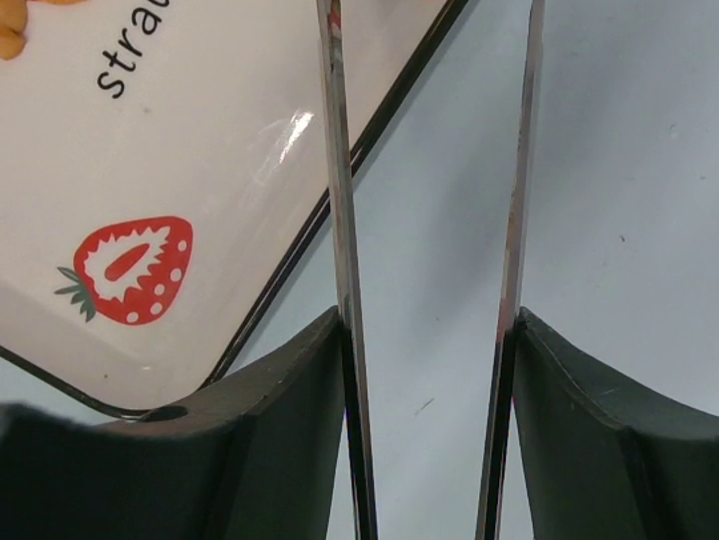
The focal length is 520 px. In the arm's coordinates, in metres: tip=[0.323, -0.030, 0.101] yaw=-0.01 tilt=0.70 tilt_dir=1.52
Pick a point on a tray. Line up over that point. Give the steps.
Tray: pixel (164, 168)
Where the gripper would land: (423, 258)
Offset right in the image ≈ -0.111 m
Offset up in the image ≈ 0.040 m
Image right, in the arm's axes = (cos(yaw), sin(yaw)) = (cos(-0.01), sin(-0.01)) = (1.000, -0.010)
Image up, in the arm's axes = (-sin(yaw), cos(yaw)) = (0.010, 1.000)
Move = offset right × image right + offset up × image up = -0.111 × (1.000, -0.010) + 0.040 × (0.010, 1.000) = (-0.111, 0.041) m
Goal = tip + move = (0.323, -0.030) + (-0.111, 0.041) = (0.212, 0.011) m
Distance to move = √((-0.111)² + 0.041²) = 0.118 m
Lined up already (within 0.02 m)? 0.118 ≥ 0.02, so no
